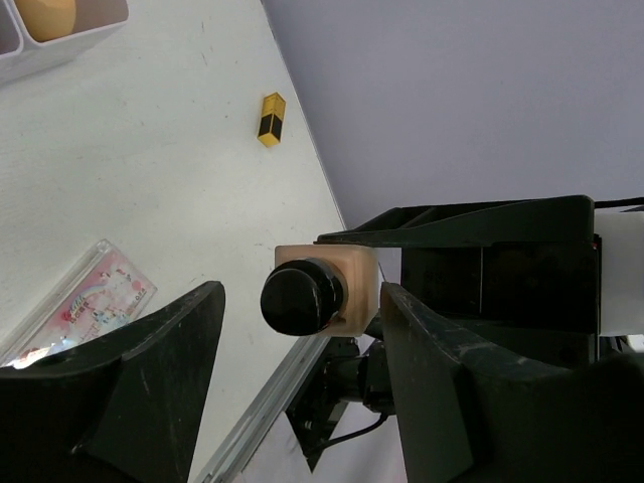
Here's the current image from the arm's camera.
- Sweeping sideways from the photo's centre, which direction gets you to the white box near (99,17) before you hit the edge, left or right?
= left
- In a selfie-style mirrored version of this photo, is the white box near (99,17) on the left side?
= no
